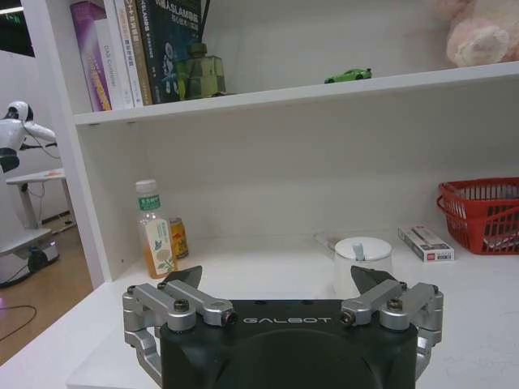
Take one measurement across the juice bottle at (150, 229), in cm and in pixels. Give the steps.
Actual span ≈ 5.7 cm
Edges: (140, 231), (169, 226)
Apparent span = sqrt((169 - 140)^2 + (231 - 226)^2) = 29 px
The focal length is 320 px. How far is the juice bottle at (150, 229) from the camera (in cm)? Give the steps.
Depth = focal length * actual span / apparent span = 320 * 5.7 / 29 = 62.9 cm
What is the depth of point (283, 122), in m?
0.77
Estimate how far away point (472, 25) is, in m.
0.51
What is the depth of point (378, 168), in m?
0.76
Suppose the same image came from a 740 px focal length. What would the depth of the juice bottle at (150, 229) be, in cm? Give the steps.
Depth = focal length * actual span / apparent span = 740 * 5.7 / 29 = 145.4 cm
